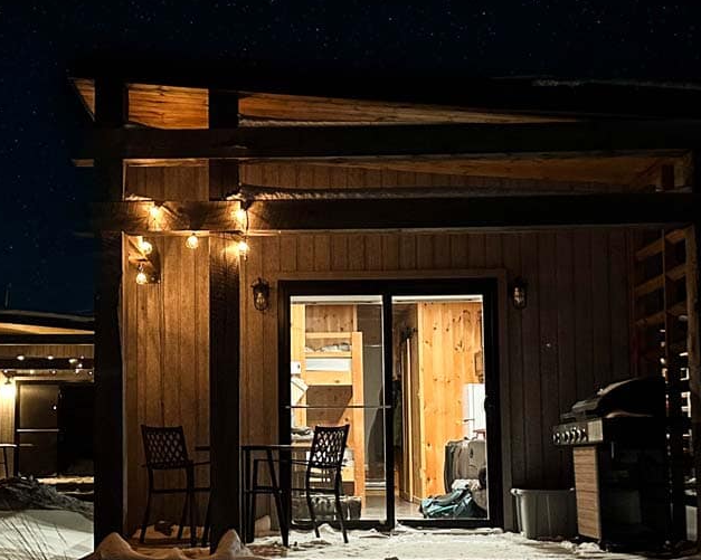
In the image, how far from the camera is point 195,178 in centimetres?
941

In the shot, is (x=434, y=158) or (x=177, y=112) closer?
(x=434, y=158)

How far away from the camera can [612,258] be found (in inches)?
389

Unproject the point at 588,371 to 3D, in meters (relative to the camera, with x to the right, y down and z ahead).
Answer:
(2.19, 0.85, 9.69)

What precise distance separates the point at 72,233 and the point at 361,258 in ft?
10.3

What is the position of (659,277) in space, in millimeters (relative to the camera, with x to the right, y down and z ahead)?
(2592, -16, 8914)

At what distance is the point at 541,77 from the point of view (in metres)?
7.99

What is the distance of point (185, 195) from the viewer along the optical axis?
30.8ft

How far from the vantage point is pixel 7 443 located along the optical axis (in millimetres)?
21867

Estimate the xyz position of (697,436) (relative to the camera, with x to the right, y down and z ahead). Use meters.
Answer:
(2.34, 1.06, 7.13)

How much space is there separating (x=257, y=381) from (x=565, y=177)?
3458 mm

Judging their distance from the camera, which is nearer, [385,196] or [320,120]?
[385,196]

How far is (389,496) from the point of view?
9416 millimetres

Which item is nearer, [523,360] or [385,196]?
[385,196]

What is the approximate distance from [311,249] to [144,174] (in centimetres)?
168

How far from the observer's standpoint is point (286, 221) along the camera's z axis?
23.8 ft

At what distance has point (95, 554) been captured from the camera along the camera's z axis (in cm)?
662

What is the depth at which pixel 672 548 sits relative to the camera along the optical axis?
729 centimetres

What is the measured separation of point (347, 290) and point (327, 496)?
2.03 metres

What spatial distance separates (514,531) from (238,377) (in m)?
3.55

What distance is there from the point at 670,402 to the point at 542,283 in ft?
6.75
